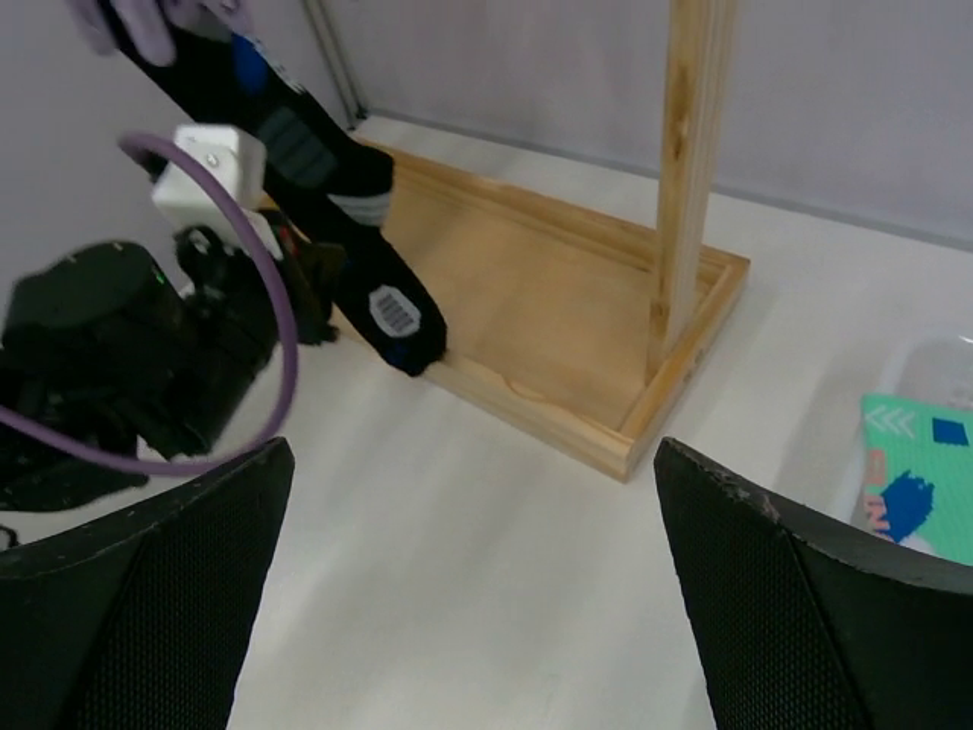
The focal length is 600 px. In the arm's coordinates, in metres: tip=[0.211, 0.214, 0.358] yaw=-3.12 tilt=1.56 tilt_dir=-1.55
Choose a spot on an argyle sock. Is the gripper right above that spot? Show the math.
Argyle sock: at (329, 181)
Going straight down, the gripper lands at: (565, 705)
Error right in the picture ~ -0.131 m
Error up in the picture ~ 0.311 m
Picture right, in the arm's axes = (cos(yaw), sin(yaw)) = (cos(-3.12), sin(-3.12)) = (-1.000, -0.022)
Picture up, in the arm's axes = (-sin(yaw), cos(yaw)) = (0.022, -1.000)
Move = error right * picture right + error up * picture up = -0.131 * (-1.000, -0.022) + 0.311 * (0.022, -1.000) = (0.138, -0.308) m
New position = tip + move = (0.211, 0.214) + (0.138, -0.308) = (0.349, -0.094) m
Distance to move = sqrt(0.138**2 + (-0.308)**2) = 0.338 m
Lined up (within 0.02 m)? 0.338 >= 0.02, so no
